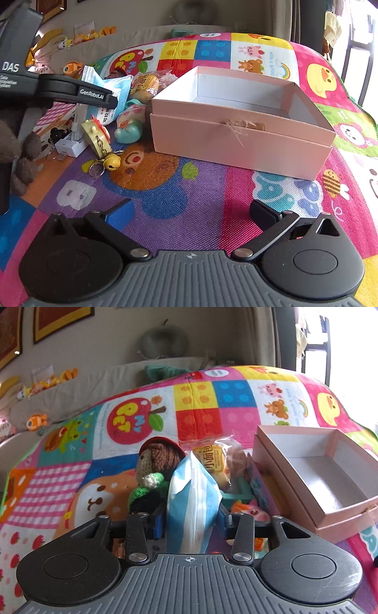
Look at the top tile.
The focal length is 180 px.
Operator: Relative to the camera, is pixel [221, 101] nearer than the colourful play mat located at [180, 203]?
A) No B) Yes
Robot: A
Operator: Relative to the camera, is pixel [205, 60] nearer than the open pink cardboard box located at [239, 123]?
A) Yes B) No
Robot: B
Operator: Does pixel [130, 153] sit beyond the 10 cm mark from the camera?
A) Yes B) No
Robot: A
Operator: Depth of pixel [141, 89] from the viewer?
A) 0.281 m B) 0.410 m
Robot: A
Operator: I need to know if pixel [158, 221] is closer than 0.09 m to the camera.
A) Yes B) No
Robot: B
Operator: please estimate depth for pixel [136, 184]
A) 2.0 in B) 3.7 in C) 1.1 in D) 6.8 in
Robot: D
